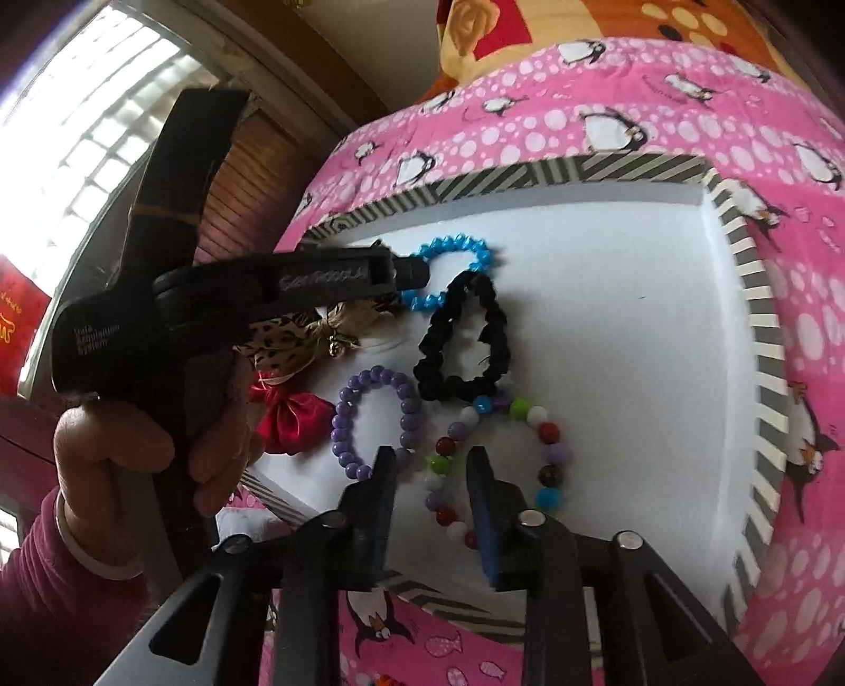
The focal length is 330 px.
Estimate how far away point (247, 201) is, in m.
0.45
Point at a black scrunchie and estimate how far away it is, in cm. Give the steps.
Pixel: (435, 387)
Edge pixels: (454, 396), (482, 273)
Size in the image = √((482 − 454)² + (396 − 273)²) = 126 px
True size ≈ 6.5 cm
Depth = focal length × true size / size in the image = 330 × 6.5 / 126 = 17.0 cm
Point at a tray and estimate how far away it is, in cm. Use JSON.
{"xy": [632, 284], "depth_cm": 13.4}
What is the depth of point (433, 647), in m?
0.12
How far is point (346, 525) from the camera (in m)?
0.08
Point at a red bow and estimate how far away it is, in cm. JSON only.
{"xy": [294, 425], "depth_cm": 20.7}
